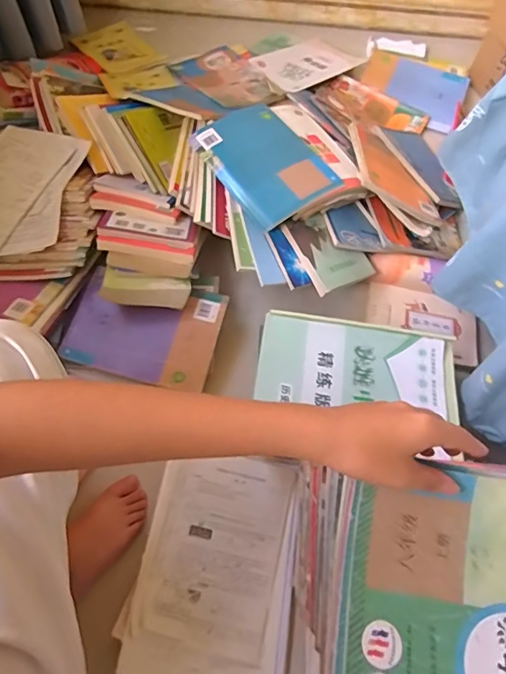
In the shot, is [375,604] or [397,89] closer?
[375,604]

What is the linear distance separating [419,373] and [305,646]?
42.0 centimetres

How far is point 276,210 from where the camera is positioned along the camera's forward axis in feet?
2.672

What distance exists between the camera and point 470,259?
75.9cm

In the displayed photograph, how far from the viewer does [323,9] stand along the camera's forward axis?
1.279 m

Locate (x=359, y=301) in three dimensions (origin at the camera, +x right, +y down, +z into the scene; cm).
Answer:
(20.7, -7.1, 92.8)

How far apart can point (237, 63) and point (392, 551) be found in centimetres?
116.2

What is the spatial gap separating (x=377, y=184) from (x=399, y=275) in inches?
7.13

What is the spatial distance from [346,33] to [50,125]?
0.889 metres

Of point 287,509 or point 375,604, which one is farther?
point 287,509

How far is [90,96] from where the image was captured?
0.964 meters

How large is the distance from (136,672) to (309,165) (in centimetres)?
81.2

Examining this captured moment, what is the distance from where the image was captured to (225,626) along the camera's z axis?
2.288ft

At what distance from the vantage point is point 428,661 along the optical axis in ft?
1.187

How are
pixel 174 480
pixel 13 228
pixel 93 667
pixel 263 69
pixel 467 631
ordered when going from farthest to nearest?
pixel 263 69, pixel 13 228, pixel 174 480, pixel 93 667, pixel 467 631

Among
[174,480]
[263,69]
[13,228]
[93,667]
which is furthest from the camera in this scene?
[263,69]

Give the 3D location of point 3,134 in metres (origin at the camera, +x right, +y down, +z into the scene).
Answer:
(-0.512, -0.417, 0.952)

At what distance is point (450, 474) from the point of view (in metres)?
0.375

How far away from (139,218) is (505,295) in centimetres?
62.7

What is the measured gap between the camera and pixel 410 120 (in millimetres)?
1159

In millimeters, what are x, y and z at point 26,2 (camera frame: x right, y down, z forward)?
(-545, -808, 1095)

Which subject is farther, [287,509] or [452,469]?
[287,509]

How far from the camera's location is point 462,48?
131.5 cm
